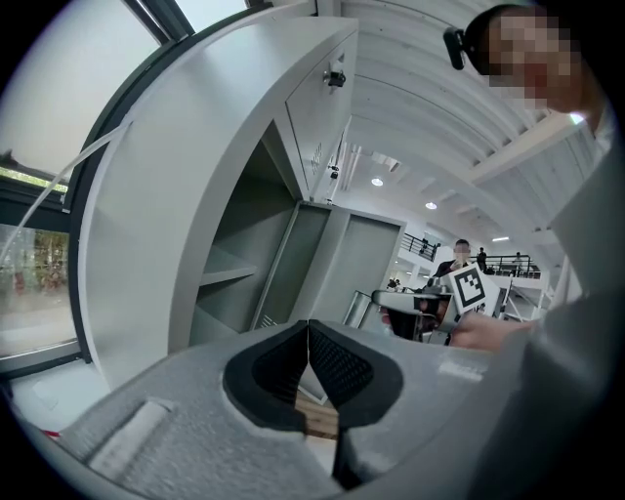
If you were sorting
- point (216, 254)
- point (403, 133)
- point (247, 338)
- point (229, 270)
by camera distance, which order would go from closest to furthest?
point (247, 338)
point (229, 270)
point (216, 254)
point (403, 133)

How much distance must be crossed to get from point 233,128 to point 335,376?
19.6cm

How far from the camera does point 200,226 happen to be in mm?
102

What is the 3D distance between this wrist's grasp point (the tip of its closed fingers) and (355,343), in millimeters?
43

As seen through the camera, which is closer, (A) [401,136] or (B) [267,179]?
(B) [267,179]

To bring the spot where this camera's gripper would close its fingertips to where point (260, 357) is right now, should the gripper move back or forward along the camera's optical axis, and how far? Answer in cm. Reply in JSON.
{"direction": "back", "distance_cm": 5.2}

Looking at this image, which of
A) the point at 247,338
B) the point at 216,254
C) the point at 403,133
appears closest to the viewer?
the point at 247,338

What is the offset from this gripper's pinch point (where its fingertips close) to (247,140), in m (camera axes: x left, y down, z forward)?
(0.066, -0.152, 0.000)

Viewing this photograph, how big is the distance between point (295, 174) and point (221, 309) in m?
0.429

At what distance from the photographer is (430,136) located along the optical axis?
3.792 feet

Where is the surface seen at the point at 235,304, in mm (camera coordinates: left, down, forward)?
(221, 164, 389)

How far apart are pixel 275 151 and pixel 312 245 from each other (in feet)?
0.742

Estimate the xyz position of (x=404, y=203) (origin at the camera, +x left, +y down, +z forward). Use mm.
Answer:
(-3789, -1819, 5265)

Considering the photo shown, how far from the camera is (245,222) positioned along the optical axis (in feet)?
1.303

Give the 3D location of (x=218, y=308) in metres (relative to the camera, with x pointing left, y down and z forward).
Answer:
(0.287, 0.185, 0.392)

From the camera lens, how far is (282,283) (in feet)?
1.217

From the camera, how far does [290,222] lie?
1.241 feet

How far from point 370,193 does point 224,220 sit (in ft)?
20.903

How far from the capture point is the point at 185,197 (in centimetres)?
9.2

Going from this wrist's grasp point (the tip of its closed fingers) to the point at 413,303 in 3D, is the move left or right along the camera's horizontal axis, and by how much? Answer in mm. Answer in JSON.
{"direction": "right", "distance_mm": 149}

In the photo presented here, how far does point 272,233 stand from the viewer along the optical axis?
39.1 cm

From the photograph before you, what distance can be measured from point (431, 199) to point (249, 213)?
6.783 m

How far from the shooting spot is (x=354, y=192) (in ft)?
19.329

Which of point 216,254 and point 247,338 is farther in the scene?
point 216,254

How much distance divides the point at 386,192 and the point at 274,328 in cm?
660.9

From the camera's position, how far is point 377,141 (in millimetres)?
1373
